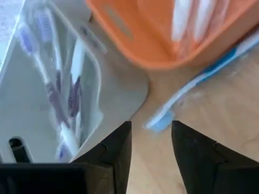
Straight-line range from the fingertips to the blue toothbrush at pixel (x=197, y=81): 8 cm.
